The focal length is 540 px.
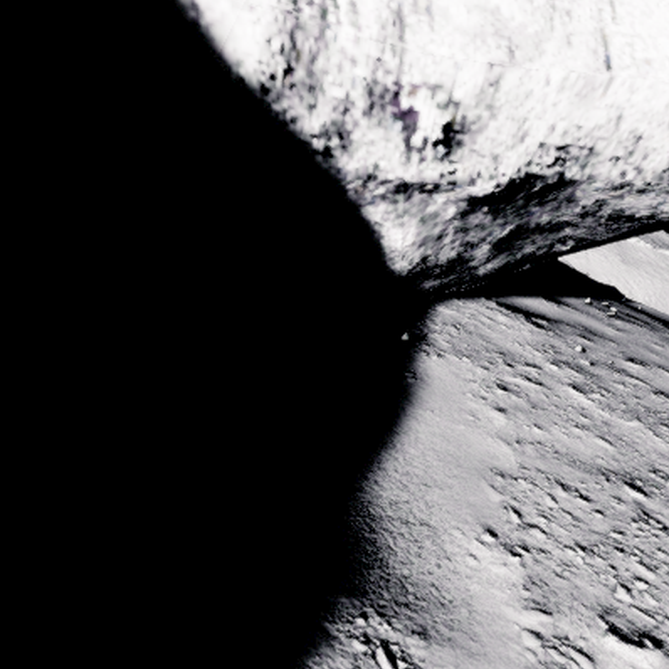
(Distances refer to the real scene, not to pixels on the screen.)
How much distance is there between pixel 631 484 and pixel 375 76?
2.03 metres

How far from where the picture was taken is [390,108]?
2356mm

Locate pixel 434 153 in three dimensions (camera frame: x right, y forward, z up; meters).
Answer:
(0.49, 2.51, 0.87)

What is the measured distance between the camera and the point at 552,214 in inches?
120

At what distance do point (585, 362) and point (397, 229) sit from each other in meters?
1.41

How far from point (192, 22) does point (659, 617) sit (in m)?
2.49

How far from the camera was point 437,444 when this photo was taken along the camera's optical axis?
2.10 m

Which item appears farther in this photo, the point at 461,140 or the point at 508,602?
the point at 461,140

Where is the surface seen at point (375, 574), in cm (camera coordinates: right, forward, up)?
(12, 149, -65)

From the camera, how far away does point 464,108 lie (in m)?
2.38

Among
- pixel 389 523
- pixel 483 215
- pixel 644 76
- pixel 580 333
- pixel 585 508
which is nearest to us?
pixel 389 523

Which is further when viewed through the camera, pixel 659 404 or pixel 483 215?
pixel 659 404

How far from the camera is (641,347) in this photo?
13.8ft

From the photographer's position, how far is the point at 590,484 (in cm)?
209

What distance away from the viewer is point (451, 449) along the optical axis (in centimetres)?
209

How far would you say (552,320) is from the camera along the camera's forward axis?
4.18m

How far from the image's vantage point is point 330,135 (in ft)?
7.93

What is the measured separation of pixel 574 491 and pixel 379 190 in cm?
162

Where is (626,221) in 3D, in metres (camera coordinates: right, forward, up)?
(1.82, 3.18, 0.71)

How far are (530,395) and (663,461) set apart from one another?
0.66 meters

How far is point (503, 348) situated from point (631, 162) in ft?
4.16

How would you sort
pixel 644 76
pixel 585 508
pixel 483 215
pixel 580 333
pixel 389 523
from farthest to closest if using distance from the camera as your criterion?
1. pixel 580 333
2. pixel 483 215
3. pixel 644 76
4. pixel 585 508
5. pixel 389 523

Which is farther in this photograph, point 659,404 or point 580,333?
point 580,333
